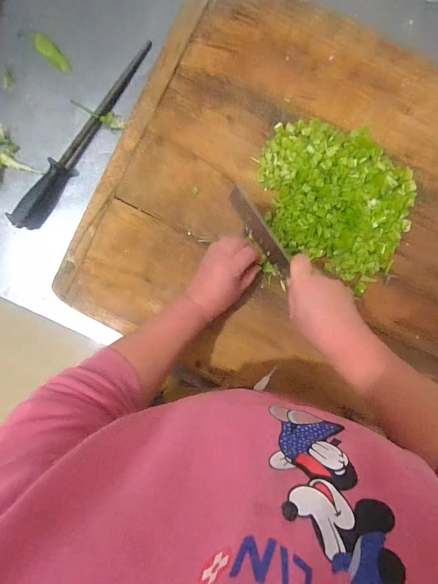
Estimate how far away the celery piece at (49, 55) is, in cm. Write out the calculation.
Edge pixels: (33, 35), (70, 70)
Physical size ≈ 8.9 cm
Apparent size = sqrt((70 - 33)^2 + (70 - 35)^2) = 51 px
Focal length ≈ 310 px
Distance = focal length * physical size / apparent size = 310 * 8.9 / 51 = 54.1 cm
